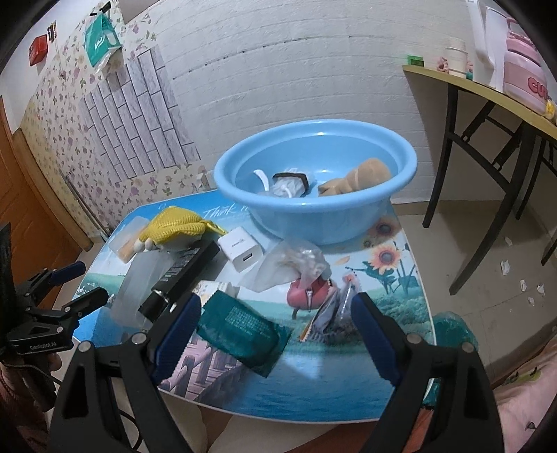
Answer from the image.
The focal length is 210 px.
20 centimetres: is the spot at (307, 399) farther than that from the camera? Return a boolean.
false
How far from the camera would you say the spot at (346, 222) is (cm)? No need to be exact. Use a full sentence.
Relative to the camera, the spot at (346, 222) sits at a depth of 21 centimetres.
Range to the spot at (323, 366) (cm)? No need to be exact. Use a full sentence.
From the lens, the spot at (323, 366) is about 15 centimetres away.
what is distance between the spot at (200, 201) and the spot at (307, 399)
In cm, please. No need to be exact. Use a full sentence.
A string stretched from the spot at (200, 201) to the spot at (307, 399) would measure 37 centimetres.
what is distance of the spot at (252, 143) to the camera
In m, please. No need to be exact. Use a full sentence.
The camera is separated from the spot at (252, 143) by 0.32 metres.
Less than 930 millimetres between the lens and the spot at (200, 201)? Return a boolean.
true
